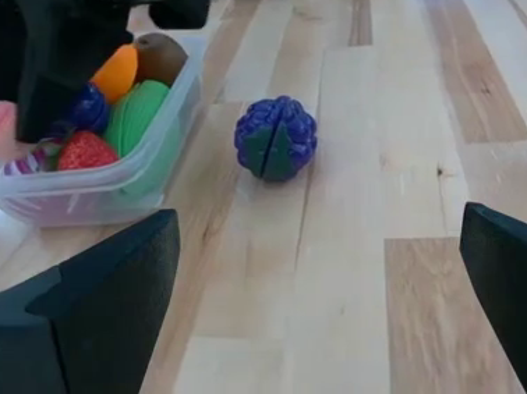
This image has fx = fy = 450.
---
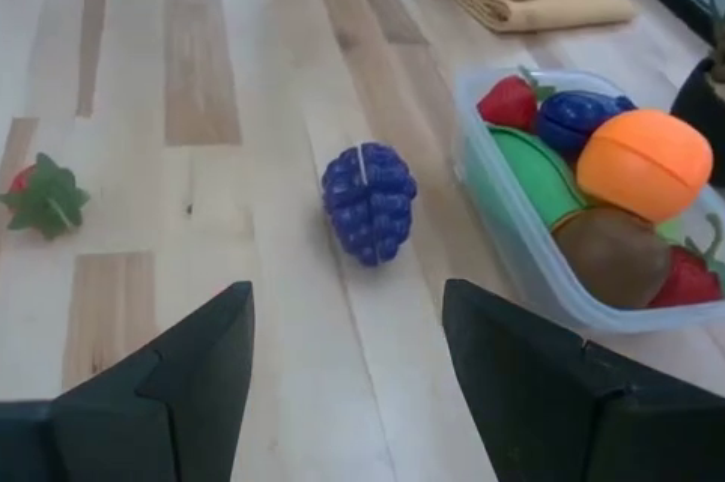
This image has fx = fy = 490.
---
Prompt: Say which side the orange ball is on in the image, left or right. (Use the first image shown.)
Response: left

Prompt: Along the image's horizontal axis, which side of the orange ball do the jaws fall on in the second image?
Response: left

